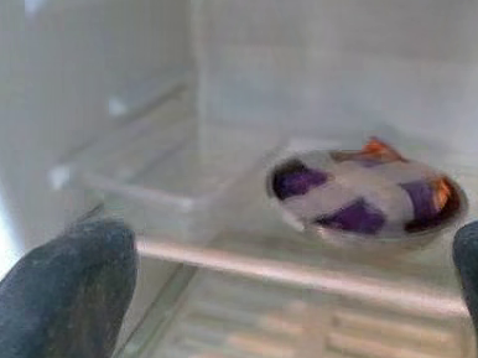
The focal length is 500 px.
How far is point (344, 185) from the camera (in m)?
0.413
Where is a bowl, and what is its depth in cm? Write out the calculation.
Location: (365, 191)
Endpoints: (269, 195), (460, 189)
Span in pixels = √((460 - 269)² + (195 - 189)²) = 191 px
Physical span ≈ 16.2 cm
Distance from the camera = focal length × physical span / span in pixels = 500 × 16.2 / 191 = 42.4 cm
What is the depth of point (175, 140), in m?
0.514
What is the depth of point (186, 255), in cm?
38.2
